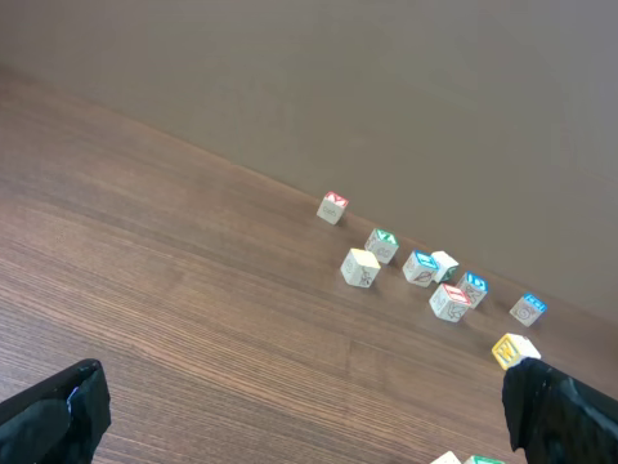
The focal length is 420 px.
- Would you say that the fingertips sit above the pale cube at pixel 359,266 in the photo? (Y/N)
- N.
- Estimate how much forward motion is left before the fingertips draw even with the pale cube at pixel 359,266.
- 32.6 cm more.
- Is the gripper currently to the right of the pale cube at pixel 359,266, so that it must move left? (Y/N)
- N.
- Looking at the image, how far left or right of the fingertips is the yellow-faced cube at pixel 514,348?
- About 21.6 cm to the right.
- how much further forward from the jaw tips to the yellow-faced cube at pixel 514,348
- It's 27.6 cm.
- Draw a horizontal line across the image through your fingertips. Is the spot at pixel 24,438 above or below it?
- The spot at pixel 24,438 appears below the fingertips in the image.
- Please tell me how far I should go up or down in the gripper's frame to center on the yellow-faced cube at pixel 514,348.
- Shift 23.6 cm down.
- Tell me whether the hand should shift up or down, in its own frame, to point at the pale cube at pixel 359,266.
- Move down.
